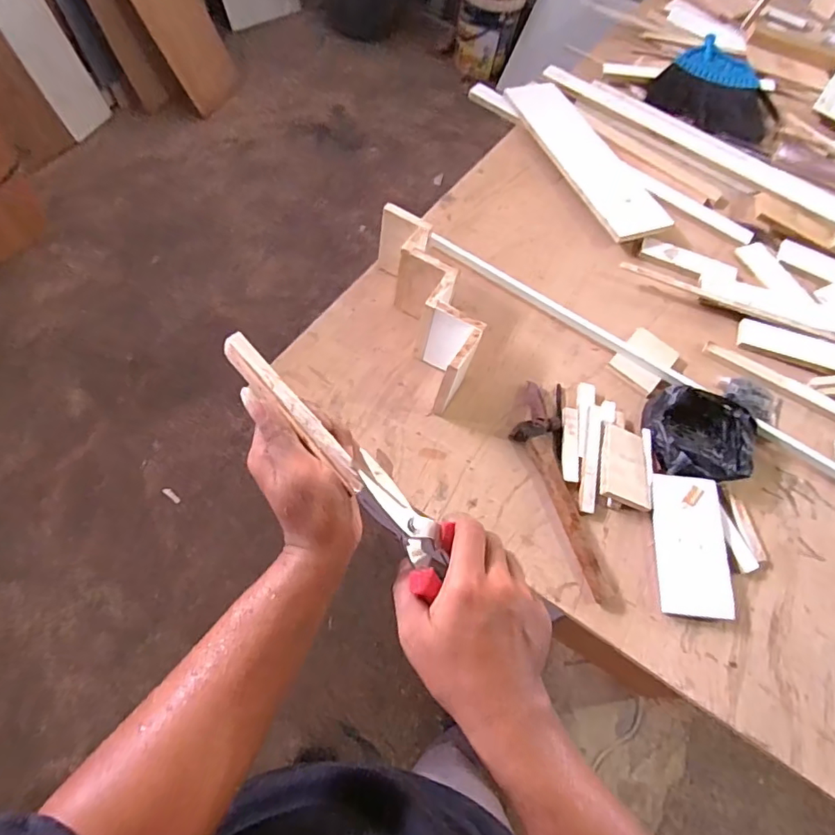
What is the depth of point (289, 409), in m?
0.37
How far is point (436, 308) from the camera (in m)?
0.87
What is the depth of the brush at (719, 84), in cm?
132.6
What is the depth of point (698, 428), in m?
0.88
